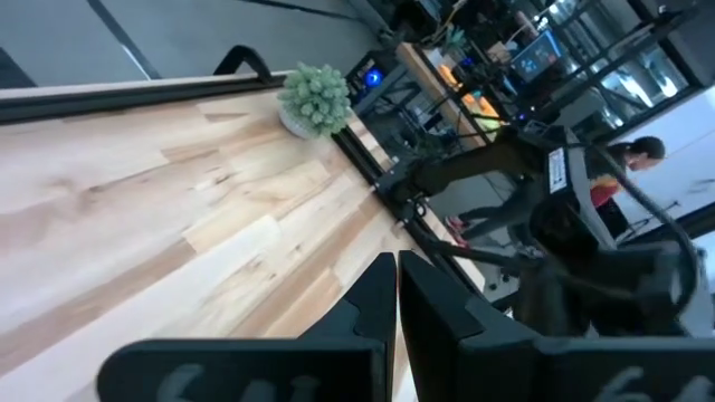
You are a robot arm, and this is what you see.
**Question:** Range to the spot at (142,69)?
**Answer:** ~167.7 centimetres

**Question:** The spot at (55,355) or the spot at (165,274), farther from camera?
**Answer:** the spot at (165,274)

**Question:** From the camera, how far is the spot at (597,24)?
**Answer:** ~352.1 centimetres

